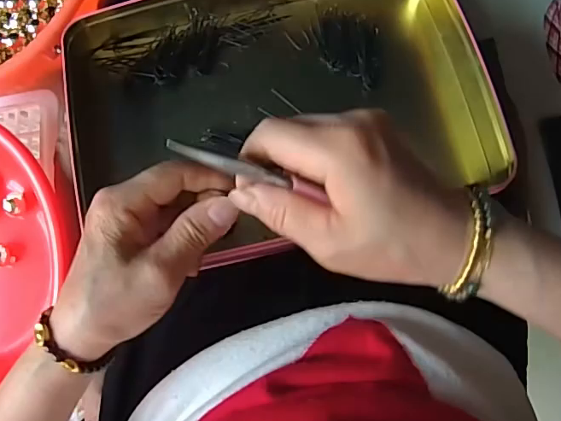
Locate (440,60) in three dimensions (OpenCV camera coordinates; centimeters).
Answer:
(13.7, -12.6, 41.8)

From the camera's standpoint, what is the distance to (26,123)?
1.869 feet

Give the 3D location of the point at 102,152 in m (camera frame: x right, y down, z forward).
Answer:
(-0.136, -0.045, 0.385)

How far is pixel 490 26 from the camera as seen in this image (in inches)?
21.32

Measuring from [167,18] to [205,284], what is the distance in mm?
224

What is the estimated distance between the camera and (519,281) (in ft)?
0.729

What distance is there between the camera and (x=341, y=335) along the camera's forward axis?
28.2 cm

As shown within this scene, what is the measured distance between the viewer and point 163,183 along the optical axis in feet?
0.866

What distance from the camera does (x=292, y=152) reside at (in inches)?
8.94

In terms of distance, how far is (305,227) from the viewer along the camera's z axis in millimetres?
234

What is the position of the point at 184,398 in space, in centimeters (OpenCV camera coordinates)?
(-5.5, 11.0, 29.0)

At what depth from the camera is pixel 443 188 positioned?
0.763ft

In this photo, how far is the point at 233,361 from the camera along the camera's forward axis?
288mm

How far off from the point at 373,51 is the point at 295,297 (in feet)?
0.677
